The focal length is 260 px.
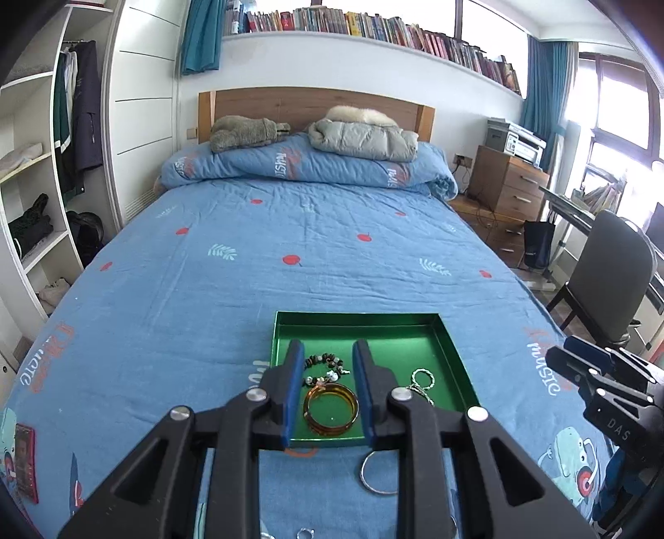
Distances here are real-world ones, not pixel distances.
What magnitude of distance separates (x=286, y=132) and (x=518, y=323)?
129.8 cm

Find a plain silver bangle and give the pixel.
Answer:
(376,475)

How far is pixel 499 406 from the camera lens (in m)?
0.320

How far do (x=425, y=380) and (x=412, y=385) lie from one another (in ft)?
0.100

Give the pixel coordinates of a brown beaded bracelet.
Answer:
(326, 365)

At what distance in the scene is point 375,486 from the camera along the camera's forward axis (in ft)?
0.762

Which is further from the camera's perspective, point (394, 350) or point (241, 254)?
point (241, 254)

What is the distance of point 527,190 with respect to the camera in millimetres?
1333

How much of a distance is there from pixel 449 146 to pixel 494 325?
159.9 centimetres

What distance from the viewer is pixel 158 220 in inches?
29.64

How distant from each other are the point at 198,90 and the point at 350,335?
1.843 m

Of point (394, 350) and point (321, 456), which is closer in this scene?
point (321, 456)

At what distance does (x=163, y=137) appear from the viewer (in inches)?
48.76

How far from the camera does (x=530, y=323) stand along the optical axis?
1.630 feet

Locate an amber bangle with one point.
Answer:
(331, 409)

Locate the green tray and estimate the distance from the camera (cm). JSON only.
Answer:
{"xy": [452, 357], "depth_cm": 38.5}

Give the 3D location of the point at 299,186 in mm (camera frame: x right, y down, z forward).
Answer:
(-137, -429, 1115)

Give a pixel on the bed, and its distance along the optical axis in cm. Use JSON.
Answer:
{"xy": [266, 265], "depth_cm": 57.8}

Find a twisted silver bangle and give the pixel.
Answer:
(422,377)

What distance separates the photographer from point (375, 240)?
75.0 centimetres

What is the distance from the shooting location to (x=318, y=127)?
3.722 ft

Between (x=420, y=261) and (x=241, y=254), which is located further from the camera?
(x=420, y=261)

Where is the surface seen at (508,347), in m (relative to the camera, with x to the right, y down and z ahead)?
(0.385, 0.146, 0.431)
